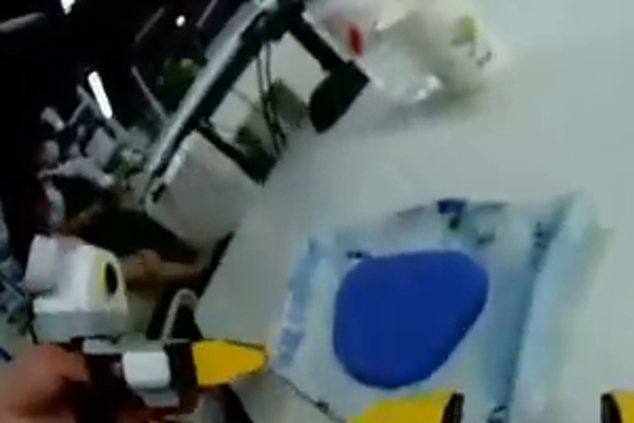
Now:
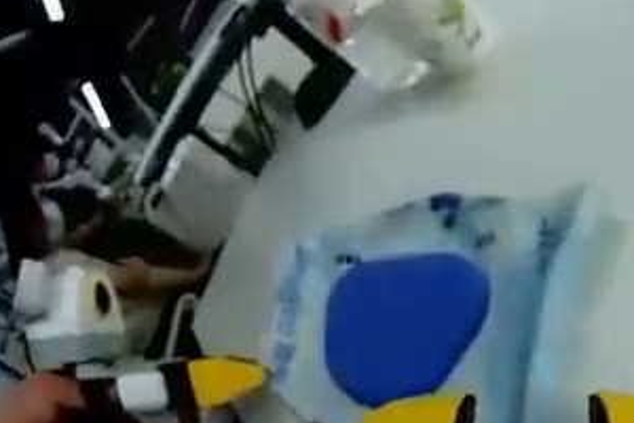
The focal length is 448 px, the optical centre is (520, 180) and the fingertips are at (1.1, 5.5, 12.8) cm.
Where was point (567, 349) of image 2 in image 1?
[555, 338]
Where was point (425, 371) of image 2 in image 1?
[426, 355]
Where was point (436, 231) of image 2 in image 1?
[441, 231]
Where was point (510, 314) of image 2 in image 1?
[505, 306]
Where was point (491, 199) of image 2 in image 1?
[493, 205]
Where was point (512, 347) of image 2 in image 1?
[506, 335]
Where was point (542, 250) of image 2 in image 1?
[535, 250]
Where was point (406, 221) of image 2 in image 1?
[416, 221]
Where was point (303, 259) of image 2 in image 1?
[315, 252]
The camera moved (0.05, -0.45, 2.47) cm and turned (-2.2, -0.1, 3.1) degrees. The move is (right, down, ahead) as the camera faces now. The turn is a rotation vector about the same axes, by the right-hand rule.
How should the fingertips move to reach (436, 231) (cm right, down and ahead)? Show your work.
In image 1: (441, 231)
Lens distortion: too large to triangulate
Depth ≈ 20.8 cm
Right of the camera = (x - centre x) * depth / focal length = (436 - 520) * 20.8 / 448 = -3.9 cm
Down from the camera = (y - centre y) * depth / focal length = (231 - 180) * 20.8 / 448 = 2.4 cm
From the fingertips = (right, down, depth) - fingertips = (-3.9, 2.4, 20.8) - (1.1, 5.5, 12.8) = (-5.0, -3.1, 8.0) cm
Between the fingers? no
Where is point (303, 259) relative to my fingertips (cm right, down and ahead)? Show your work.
In image 1: (315, 252)
Lens distortion: too large to triangulate
Depth ≈ 25.2 cm
Right of the camera ≈ -13.5 cm
Down from the camera ≈ 4.9 cm
From the fingertips = (right, down, depth) - fingertips = (-13.5, 4.9, 25.2) - (1.1, 5.5, 12.8) = (-14.6, -0.6, 12.4) cm
Between the fingers? no
